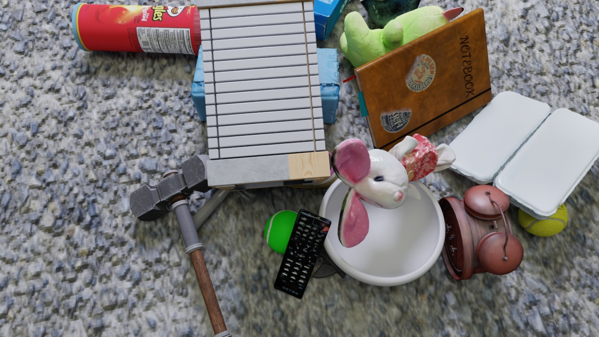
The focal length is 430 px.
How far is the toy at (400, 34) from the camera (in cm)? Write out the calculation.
Opposite edges: (351, 63), (462, 8)
True size across the line of sight: about 20.8 cm
Size in the image = sqrt((462 - 351)^2 + (63 - 8)^2) = 124 px
Distance from the camera = focal length * true size / size in the image = 430 * 20.8 / 124 = 72.1 cm
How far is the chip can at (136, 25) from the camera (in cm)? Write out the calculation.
Opposite edges: (72, 28), (200, 29)
True size across the line of sight: about 22.2 cm
Size in the image = sqrt((200 - 72)^2 + (29 - 28)^2) = 128 px
Distance from the camera = focal length * true size / size in the image = 430 * 22.2 / 128 = 74.6 cm
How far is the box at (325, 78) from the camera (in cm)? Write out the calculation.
Opposite edges: (191, 86), (339, 88)
True size across the line of sight: about 24.5 cm
Size in the image = sqrt((339 - 191)^2 + (88 - 86)^2) = 148 px
Distance from the camera = focal length * true size / size in the image = 430 * 24.5 / 148 = 71.2 cm
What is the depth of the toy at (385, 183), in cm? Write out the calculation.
Opposite edges: (339, 241), (450, 147)
True size across the line of sight: about 19.2 cm
Size in the image = sqrt((450 - 339)^2 + (241 - 147)^2) = 145 px
Distance from the camera = focal length * true size / size in the image = 430 * 19.2 / 145 = 56.9 cm
